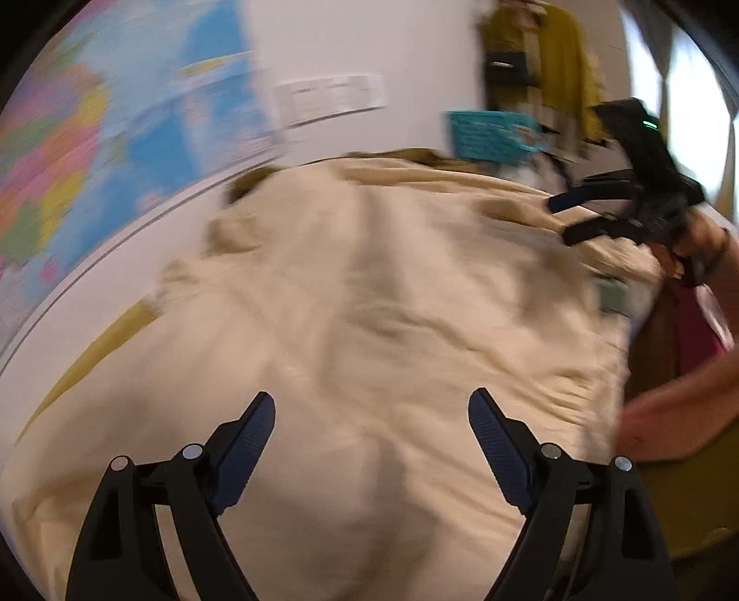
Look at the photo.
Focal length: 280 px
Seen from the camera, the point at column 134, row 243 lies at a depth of 30.0 centimetres.
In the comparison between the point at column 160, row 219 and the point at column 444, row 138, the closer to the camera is the point at column 160, row 219.
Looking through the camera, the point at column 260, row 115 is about 35.3 centimetres away.
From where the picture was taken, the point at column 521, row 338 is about 21.7 centimetres away.
